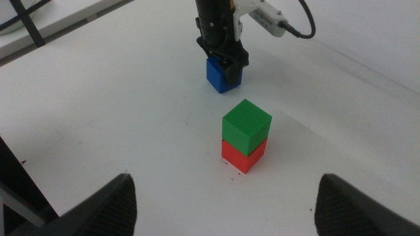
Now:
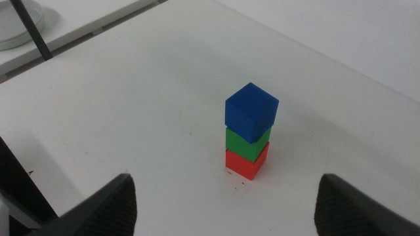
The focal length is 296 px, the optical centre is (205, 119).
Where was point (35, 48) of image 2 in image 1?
[27, 34]
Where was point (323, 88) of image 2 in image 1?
[321, 79]
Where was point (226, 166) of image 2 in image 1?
[222, 156]
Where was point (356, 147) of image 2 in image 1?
[353, 138]
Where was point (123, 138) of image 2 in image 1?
[117, 128]
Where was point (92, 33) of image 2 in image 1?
[86, 19]
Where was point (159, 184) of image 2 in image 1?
[154, 174]
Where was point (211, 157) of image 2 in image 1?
[207, 148]
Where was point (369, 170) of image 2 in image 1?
[366, 161]
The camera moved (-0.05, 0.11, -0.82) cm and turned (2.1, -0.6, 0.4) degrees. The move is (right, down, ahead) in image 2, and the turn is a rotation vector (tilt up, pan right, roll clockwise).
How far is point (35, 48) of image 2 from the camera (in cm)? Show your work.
Match in image 1: (27, 34)
Lens distortion: small
Without the rotation = (27, 34) rotated by (-2.1, 0.6, -0.4) degrees = (32, 47)
Parallax in x = 32 - 35 = -3 px, too small to triangulate
Estimated depth ≈ 69.2 cm
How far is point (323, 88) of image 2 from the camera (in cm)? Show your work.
Match in image 1: (321, 79)
Lens distortion: small
Without the rotation = (321, 79) rotated by (-2.1, 0.6, -0.4) degrees = (324, 89)
Parallax in x = 324 - 323 = 1 px, too small to triangulate
Estimated depth ≈ 62.1 cm
